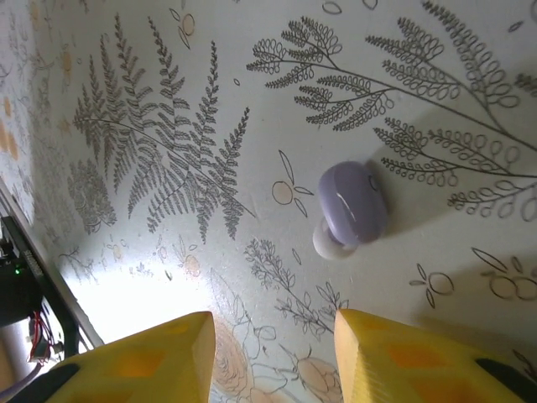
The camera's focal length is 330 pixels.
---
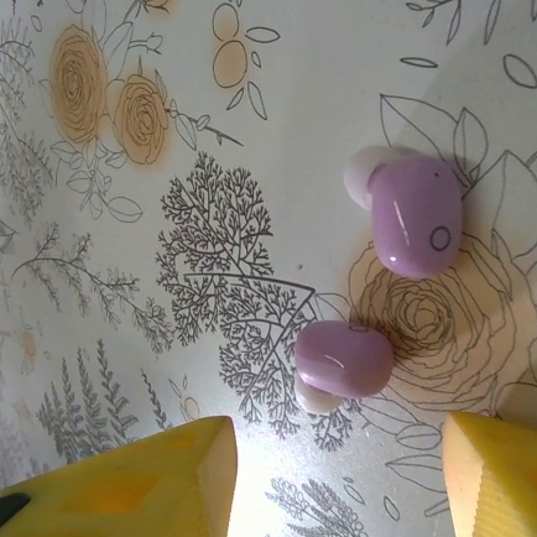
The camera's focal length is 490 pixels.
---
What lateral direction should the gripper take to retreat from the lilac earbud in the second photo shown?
left
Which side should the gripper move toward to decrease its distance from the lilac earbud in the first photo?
right
